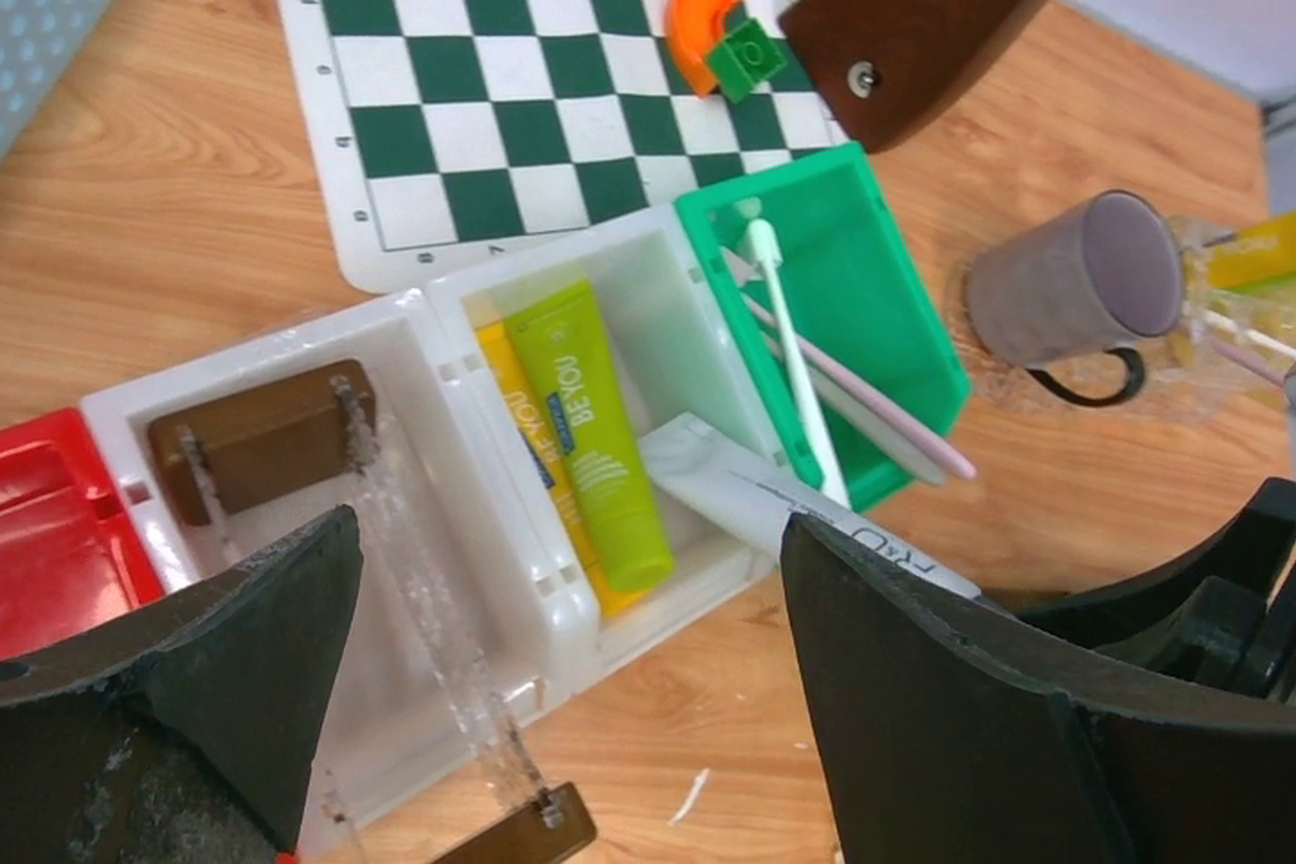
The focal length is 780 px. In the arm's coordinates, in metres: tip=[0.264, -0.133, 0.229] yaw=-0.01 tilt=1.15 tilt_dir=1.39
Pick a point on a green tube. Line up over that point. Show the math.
Green tube: pixel (555, 332)
Spot straight below the gripper: (389, 576)
Gap right in the picture ≈ 0.067 m
Gap up in the picture ≈ 0.116 m
Picture right, in the arm's axes = (cos(yaw), sin(yaw)) = (cos(-0.01), sin(-0.01)) = (1.000, -0.010)
Picture up, in the arm's axes = (-sin(yaw), cos(yaw)) = (0.010, 1.000)
Move = gap right × picture right + gap up × picture up = 0.067 × (1.000, -0.010) + 0.116 × (0.010, 1.000) = (0.068, 0.115) m
Target = tip + move = (0.264, -0.133) + (0.068, 0.115) = (0.332, -0.018) m
Distance to move = √(0.068² + 0.115²) = 0.134 m
Lined up to begin with (within 0.02 m)? 0.134 ≥ 0.02, so no
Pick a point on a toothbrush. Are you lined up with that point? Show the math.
Toothbrush: pixel (762, 247)
Spot straight below the gripper: (389, 576)
Gap right in the picture ≈ 0.183 m
Gap up in the picture ≈ 0.181 m
Picture right, in the arm's axes = (cos(yaw), sin(yaw)) = (cos(-0.01), sin(-0.01)) = (1.000, -0.010)
Picture up, in the arm's axes = (-sin(yaw), cos(yaw)) = (0.010, 1.000)
Move = gap right × picture right + gap up × picture up = 0.183 × (1.000, -0.010) + 0.181 × (0.010, 1.000) = (0.185, 0.179) m
Target = tip + move = (0.264, -0.133) + (0.185, 0.179) = (0.449, 0.046) m
Distance to move = √(0.185² + 0.179²) = 0.257 m
Lined up (within 0.02 m)? 0.257 ≥ 0.02, so no
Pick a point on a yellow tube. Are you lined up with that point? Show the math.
Yellow tube: pixel (618, 603)
Spot straight below the gripper: (389, 576)
Gap right in the picture ≈ 0.096 m
Gap up in the picture ≈ -0.010 m
Picture right, in the arm's axes = (cos(yaw), sin(yaw)) = (cos(-0.01), sin(-0.01)) = (1.000, -0.010)
Picture up, in the arm's axes = (-sin(yaw), cos(yaw)) = (0.010, 1.000)
Move = gap right × picture right + gap up × picture up = 0.096 × (1.000, -0.010) + (-0.010) × (0.010, 1.000) = (0.096, -0.011) m
Target = tip + move = (0.264, -0.133) + (0.096, -0.011) = (0.360, -0.144) m
Distance to move = √(0.096² + (-0.011)²) = 0.097 m
Lined up (within 0.02 m)? 0.097 ≥ 0.02, so no
